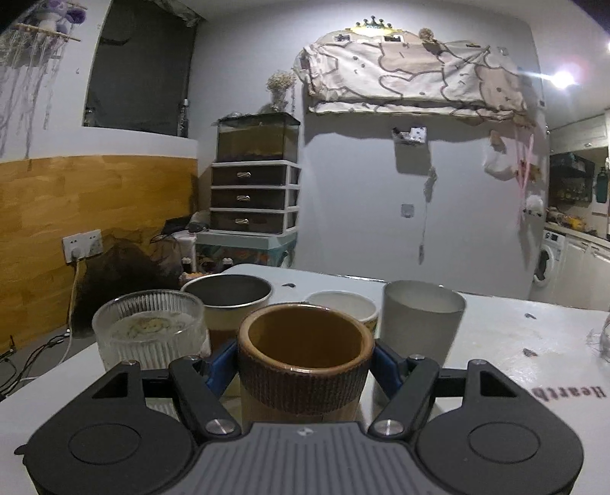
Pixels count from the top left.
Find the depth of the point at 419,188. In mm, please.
1046 mm from the camera.
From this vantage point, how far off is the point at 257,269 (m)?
0.646 m.
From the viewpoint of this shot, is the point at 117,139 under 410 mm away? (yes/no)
no
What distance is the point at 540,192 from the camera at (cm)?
It's 85.8 cm away.
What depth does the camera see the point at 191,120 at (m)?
It's about 1.212 m away.
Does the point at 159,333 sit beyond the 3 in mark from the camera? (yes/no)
yes
